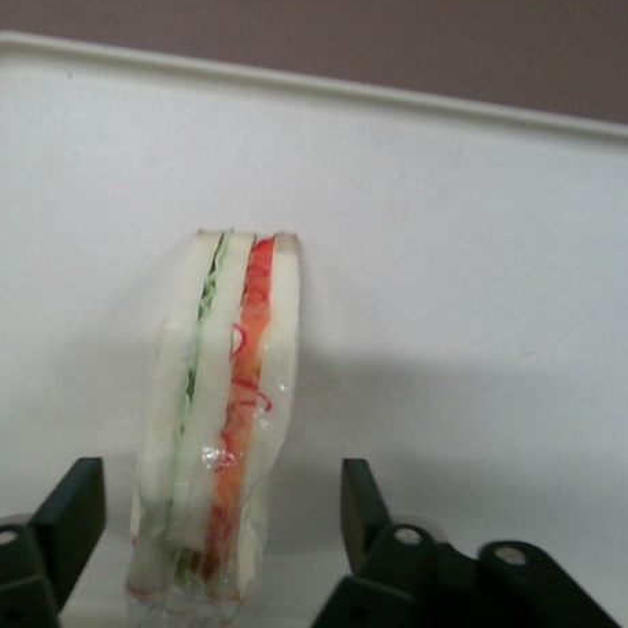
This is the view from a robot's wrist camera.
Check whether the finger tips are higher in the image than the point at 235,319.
no
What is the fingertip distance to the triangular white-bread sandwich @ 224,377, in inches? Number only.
1.2
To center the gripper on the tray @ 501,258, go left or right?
right
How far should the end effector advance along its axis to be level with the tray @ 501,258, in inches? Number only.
4.0
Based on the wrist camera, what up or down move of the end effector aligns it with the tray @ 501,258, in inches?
up by 2.3
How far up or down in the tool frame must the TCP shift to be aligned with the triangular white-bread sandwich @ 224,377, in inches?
up by 1.1
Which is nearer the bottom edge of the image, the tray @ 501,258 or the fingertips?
the fingertips
